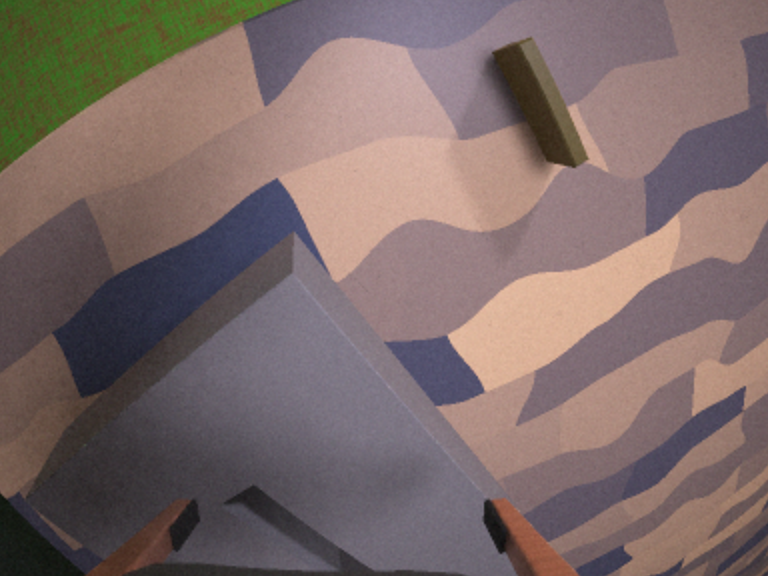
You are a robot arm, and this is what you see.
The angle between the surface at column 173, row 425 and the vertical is 90°.
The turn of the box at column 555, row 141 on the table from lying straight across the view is 59°.
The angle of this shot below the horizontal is 67°.
